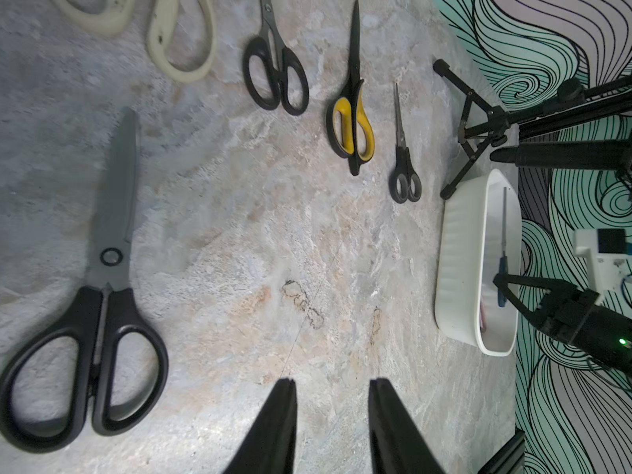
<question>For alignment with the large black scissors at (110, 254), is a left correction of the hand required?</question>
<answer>Yes.</answer>
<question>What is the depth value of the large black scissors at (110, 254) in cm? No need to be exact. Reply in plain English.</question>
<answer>The depth is 15cm.</answer>
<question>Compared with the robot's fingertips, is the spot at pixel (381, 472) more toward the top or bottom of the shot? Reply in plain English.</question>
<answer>The spot at pixel (381, 472) is nearer the bottom of the shot than the robot's fingertips.</answer>
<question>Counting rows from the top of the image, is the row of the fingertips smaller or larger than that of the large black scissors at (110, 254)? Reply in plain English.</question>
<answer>The row number is larger for the fingertips.</answer>
